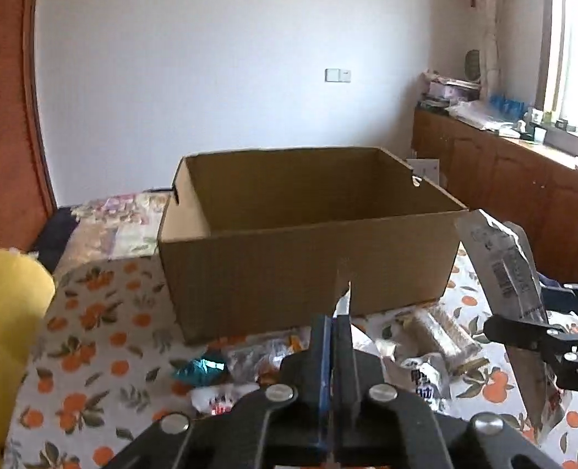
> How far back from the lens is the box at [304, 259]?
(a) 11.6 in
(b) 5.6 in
a
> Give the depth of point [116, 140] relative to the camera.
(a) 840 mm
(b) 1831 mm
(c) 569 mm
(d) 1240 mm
b
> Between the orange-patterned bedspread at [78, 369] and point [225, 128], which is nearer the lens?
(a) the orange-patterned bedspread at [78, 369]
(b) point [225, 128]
a
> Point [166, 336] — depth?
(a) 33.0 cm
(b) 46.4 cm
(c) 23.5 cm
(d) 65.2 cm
a
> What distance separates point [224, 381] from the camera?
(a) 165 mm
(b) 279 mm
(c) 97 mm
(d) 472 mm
b
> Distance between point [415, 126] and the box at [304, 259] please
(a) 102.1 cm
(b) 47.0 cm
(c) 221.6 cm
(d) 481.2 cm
c
